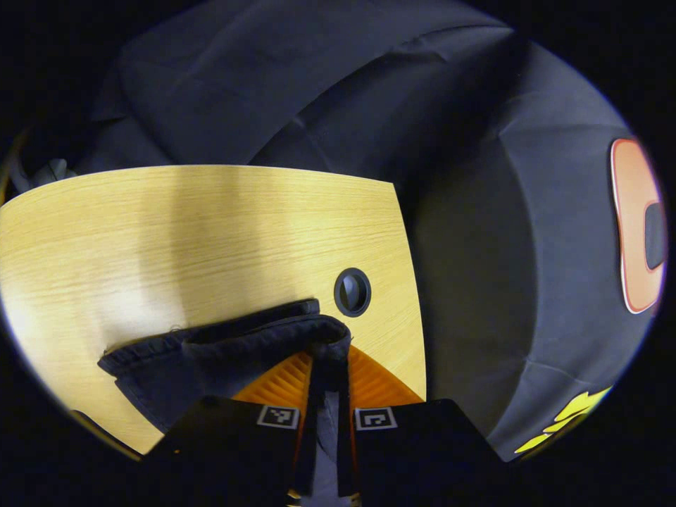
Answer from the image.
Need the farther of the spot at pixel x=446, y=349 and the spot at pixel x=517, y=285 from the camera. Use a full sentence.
Seen from the camera, of the spot at pixel x=446, y=349 and the spot at pixel x=517, y=285 the further one is the spot at pixel x=446, y=349.
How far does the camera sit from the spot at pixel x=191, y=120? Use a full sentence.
From the lens, the spot at pixel x=191, y=120 is about 35.8 cm away.
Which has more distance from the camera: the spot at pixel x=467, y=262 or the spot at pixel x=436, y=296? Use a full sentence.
Looking at the spot at pixel x=436, y=296 and the spot at pixel x=467, y=262, the one further back is the spot at pixel x=436, y=296.
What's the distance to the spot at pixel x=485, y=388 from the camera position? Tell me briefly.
The depth of the spot at pixel x=485, y=388 is 23.9 cm.
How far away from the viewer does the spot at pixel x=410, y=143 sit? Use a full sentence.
The range from the camera to the spot at pixel x=410, y=143 is 27.9 cm.
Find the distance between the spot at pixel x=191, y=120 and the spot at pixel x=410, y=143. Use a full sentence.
The direct distance between the spot at pixel x=191, y=120 and the spot at pixel x=410, y=143 works out to 49.1 cm.
